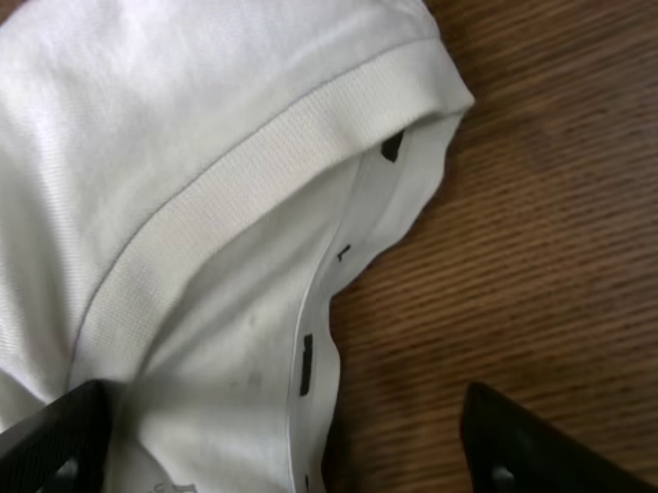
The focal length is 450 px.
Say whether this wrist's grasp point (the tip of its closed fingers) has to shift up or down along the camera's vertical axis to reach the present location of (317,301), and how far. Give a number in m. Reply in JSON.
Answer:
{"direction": "up", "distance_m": 0.021}

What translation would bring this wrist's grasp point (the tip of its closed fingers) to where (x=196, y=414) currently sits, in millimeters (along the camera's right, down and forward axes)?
(-19, 3, 1)

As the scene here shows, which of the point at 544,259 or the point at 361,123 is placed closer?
the point at 361,123

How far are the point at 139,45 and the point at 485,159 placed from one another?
0.279 ft

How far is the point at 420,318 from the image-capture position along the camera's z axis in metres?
0.116

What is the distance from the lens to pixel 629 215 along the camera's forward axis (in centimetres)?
11.1

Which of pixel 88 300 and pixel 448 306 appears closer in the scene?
pixel 88 300

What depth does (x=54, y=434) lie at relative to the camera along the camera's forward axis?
0.231 ft

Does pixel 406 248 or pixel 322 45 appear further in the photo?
pixel 406 248

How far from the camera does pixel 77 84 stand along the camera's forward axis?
0.291 feet

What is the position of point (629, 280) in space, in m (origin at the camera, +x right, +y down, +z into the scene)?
(0.070, 0.008, 0.111)

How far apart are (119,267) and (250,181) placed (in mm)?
33

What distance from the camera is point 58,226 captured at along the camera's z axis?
90mm

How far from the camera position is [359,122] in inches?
3.55

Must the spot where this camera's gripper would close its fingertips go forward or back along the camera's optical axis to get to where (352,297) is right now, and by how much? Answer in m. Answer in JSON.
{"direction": "forward", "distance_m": 0.023}

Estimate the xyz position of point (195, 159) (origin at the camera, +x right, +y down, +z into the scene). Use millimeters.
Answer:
(-28, -18, 90)

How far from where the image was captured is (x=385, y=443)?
0.117 meters

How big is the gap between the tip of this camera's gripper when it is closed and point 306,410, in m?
0.012

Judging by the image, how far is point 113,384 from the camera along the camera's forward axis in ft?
0.299

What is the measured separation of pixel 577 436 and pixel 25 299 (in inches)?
5.13

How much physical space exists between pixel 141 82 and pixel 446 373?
0.099 metres

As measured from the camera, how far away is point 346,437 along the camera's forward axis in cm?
11.8

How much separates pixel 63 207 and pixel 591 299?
4.82 inches

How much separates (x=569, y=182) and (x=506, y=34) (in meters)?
0.040

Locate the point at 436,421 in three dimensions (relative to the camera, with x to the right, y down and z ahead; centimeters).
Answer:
(2.7, 4.4, 11.5)
